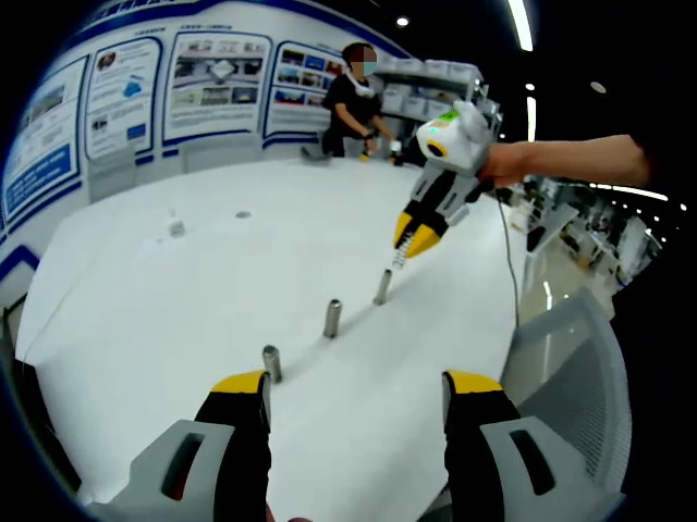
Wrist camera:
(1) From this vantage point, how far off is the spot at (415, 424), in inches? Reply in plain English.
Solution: The spot at (415, 424) appears at a camera distance of 7.7 inches.
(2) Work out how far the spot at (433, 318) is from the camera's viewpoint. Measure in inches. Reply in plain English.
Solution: The spot at (433, 318) lies at roughly 13.2 inches from the camera.
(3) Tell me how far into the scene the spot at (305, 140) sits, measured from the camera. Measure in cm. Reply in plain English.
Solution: Measured from the camera, the spot at (305, 140) is 231.0 centimetres away.
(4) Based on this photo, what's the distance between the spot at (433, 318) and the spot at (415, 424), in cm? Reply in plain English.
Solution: From the spot at (433, 318) to the spot at (415, 424) it is 17.5 centimetres.
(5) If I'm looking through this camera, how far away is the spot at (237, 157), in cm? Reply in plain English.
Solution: Looking through the camera, the spot at (237, 157) is about 93.0 centimetres away.
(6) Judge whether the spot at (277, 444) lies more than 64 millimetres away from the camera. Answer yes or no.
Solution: yes
